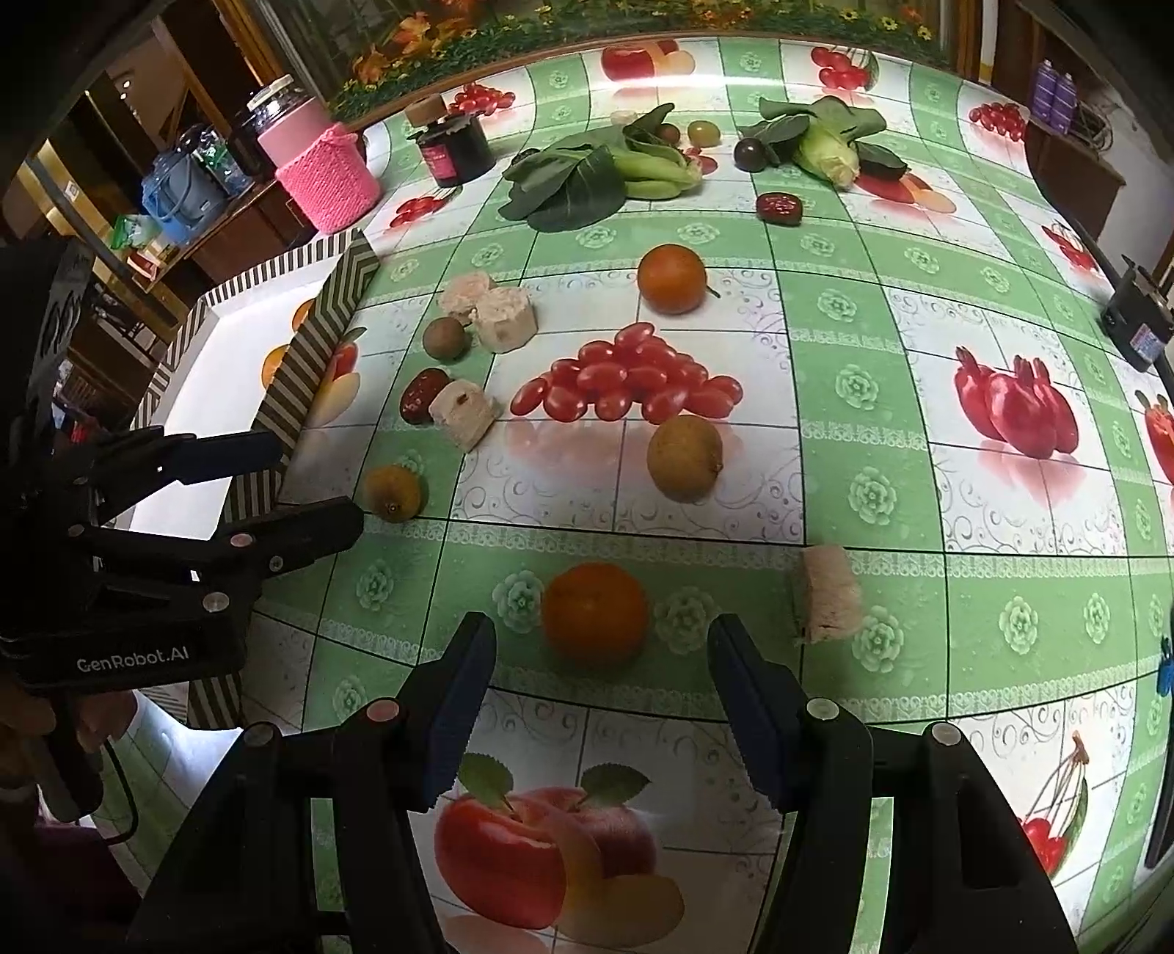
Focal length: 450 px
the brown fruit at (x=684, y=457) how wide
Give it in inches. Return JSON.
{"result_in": 1.0}
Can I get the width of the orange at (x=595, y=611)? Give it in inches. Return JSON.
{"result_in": 1.3}
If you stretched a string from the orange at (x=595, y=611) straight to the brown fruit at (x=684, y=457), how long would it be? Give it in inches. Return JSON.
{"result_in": 2.2}
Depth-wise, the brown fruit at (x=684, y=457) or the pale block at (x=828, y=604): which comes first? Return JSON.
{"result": "pale block"}
